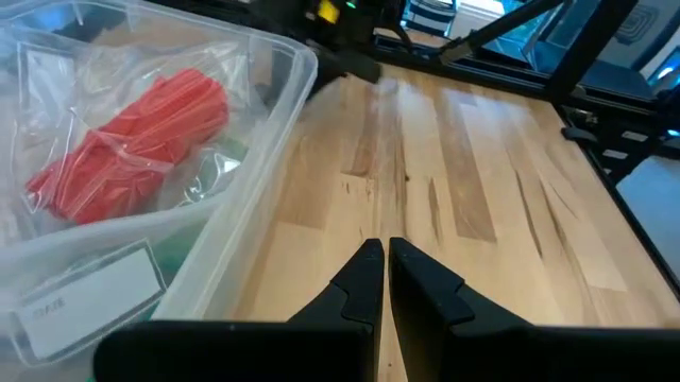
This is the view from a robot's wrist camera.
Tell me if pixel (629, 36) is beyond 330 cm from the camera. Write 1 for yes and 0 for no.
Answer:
0
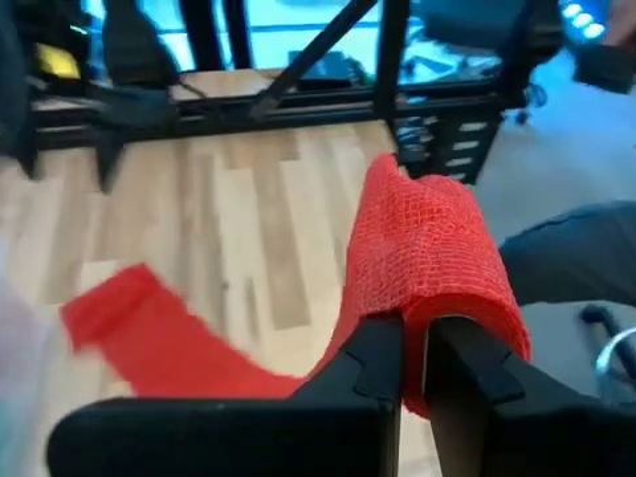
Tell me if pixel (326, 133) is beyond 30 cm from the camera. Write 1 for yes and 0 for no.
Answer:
1
